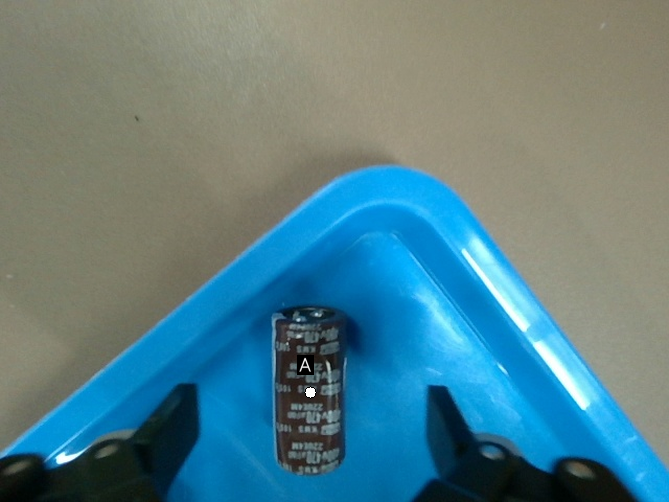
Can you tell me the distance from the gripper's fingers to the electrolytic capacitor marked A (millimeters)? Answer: 15 millimeters
